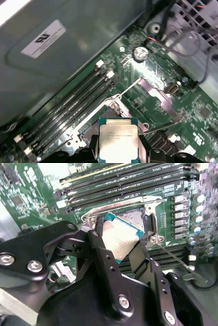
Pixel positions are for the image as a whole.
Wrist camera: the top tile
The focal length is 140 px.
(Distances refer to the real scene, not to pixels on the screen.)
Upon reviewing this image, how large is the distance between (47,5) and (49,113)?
155mm

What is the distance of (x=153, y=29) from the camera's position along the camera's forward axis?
0.216 metres

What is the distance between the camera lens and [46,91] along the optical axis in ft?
0.544

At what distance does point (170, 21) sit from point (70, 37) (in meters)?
0.184

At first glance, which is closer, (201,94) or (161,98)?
(161,98)

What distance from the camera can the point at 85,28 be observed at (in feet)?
0.381

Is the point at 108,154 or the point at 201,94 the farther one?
the point at 201,94

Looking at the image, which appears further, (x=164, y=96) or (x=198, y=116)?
(x=198, y=116)

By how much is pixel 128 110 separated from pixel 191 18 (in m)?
0.164

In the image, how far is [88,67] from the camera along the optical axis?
195mm

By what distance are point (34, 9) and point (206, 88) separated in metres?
0.238

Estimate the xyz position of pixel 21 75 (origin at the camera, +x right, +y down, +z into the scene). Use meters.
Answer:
(-0.066, -0.006, 0.100)

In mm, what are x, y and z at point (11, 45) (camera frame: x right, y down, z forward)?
(-52, -20, 71)

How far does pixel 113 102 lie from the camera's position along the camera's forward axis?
0.186 meters

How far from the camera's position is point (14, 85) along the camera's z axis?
0.343 feet

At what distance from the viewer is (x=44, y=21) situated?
0.247ft

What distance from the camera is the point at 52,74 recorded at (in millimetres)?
140
